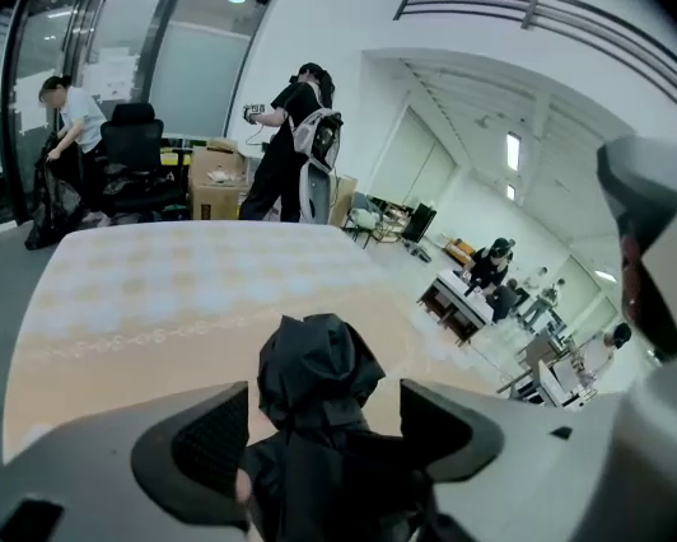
**Give the pixel coordinates of a cardboard box.**
(218, 182)

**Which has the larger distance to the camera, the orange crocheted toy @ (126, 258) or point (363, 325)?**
not visible

**Would you say the person @ (286, 145) lies more than 0.59 m from where the camera is? Return a boolean.**
true

**please estimate depth for point (190, 208)
Roughly is fine.**
1.20 m

